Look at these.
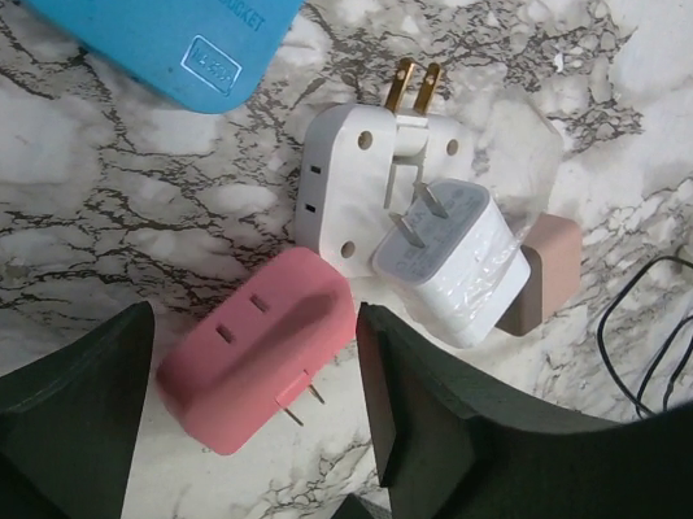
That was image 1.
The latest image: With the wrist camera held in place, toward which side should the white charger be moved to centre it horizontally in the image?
left
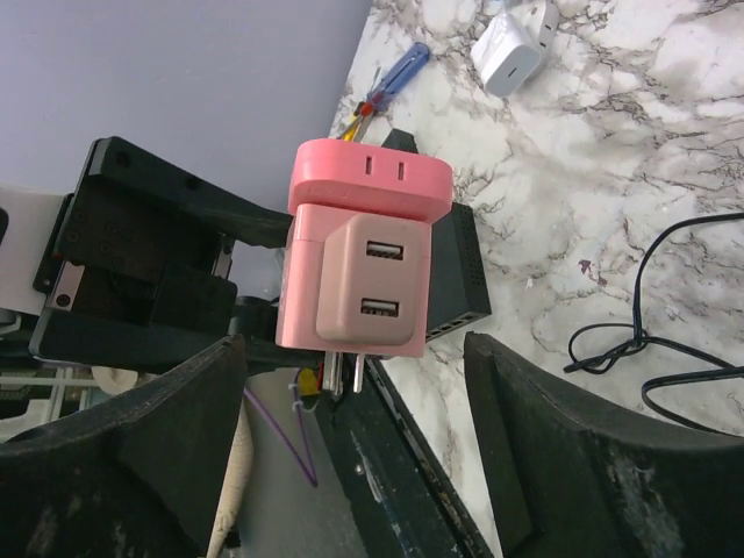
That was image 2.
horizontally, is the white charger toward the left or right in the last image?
right
